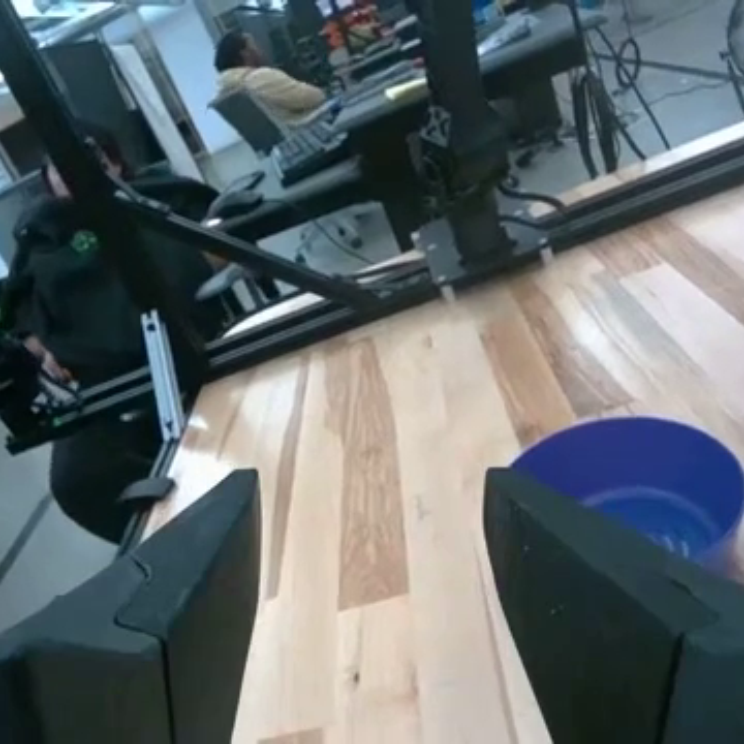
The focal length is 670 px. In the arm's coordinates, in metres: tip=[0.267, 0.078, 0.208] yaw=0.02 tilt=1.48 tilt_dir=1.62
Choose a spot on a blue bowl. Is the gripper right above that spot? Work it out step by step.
Blue bowl: at (639, 466)
Going straight down, the gripper lands: below the image
Gap right in the image ≈ 0.109 m
Gap up in the image ≈ 0.221 m
Image right, in the arm's axes = (cos(yaw), sin(yaw)) = (cos(0.02), sin(0.02)) = (1.000, 0.020)
Image up, in the arm's axes = (-sin(yaw), cos(yaw)) = (-0.020, 1.000)
Move = gap right × image right + gap up × image up = 0.109 × (1.000, 0.020) + 0.221 × (-0.020, 1.000) = (0.105, 0.223) m
Target = tip + move = (0.267, 0.078) + (0.105, 0.223) = (0.372, 0.301) m
Length of the move = √(0.105² + 0.223²) = 0.246 m
Lined up (within 0.02 m)? 0.246 ≥ 0.02, so no
